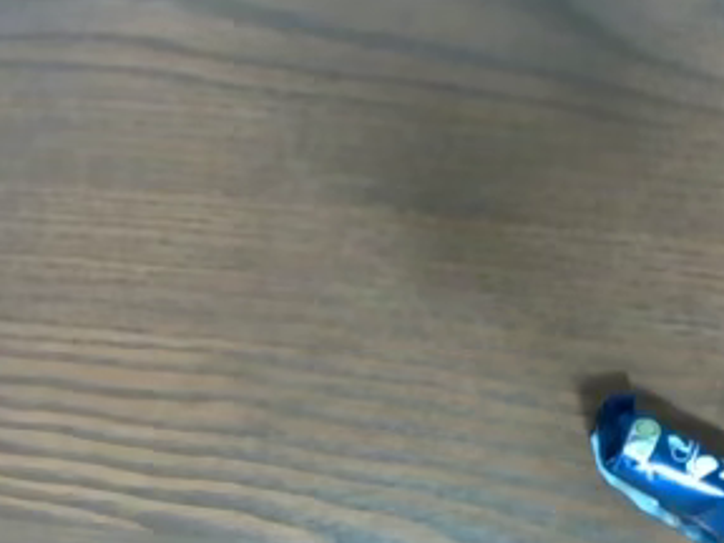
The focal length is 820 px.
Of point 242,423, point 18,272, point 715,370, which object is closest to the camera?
point 715,370

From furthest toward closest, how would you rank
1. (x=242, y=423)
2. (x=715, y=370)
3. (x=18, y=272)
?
(x=18, y=272)
(x=242, y=423)
(x=715, y=370)

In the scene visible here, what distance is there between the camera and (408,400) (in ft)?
1.108

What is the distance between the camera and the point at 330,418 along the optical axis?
341 millimetres

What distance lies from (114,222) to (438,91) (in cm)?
15.4

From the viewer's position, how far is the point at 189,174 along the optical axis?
37.7 centimetres

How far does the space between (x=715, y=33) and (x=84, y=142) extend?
28.8cm

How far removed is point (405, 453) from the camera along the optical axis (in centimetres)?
33.3

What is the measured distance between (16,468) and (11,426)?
1.8 cm

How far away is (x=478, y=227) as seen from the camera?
13.83 inches

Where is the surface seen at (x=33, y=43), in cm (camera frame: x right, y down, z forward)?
(-14.8, -10.4, 40.5)

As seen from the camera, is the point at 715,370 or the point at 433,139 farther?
the point at 433,139

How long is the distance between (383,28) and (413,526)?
0.221m

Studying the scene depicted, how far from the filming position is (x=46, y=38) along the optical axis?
15.94 inches

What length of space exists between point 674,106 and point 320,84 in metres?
0.159

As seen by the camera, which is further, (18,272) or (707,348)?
(18,272)

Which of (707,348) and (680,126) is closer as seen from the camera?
(707,348)

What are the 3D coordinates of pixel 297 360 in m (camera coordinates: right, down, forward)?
(-0.026, 0.038, 0.349)

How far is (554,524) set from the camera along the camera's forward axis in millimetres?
316

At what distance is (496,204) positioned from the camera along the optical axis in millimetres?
352

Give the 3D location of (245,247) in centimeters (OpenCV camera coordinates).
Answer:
(-4.9, -1.0, 36.5)

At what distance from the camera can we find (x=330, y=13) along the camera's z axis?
38.7 cm

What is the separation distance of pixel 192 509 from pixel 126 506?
1.07 inches
